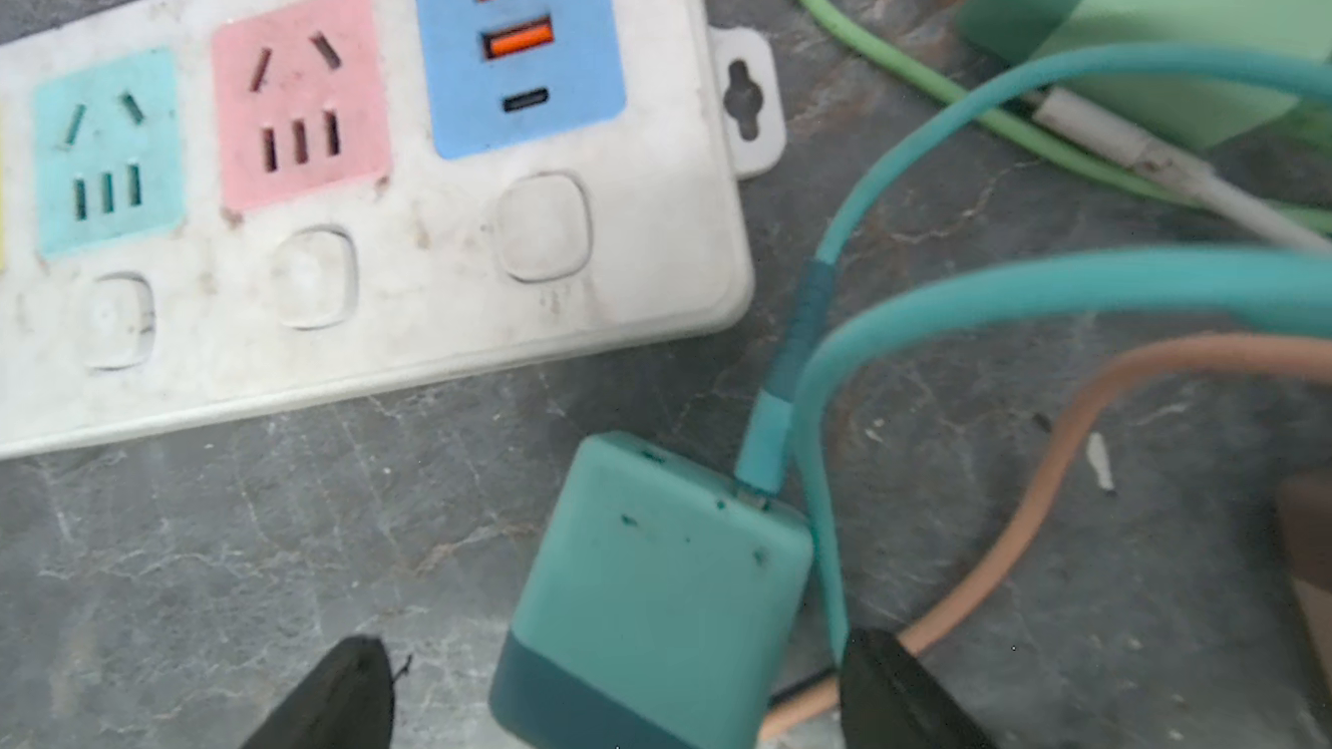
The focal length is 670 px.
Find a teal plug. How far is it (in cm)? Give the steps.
Position in the image: (651, 626)
Opposite edges: (525, 588), (772, 682)
Span in pixels = sqrt((772 - 525)^2 + (682 - 588)^2) = 264 px
Physical span: about 3.8 cm
Distance = focal length * physical span / span in pixels = 670 * 3.8 / 264 = 9.6 cm
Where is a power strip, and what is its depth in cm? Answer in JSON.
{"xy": [384, 162], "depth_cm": 11.7}
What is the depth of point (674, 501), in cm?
10.2
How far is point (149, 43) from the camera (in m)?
0.130
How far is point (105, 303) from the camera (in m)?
0.126
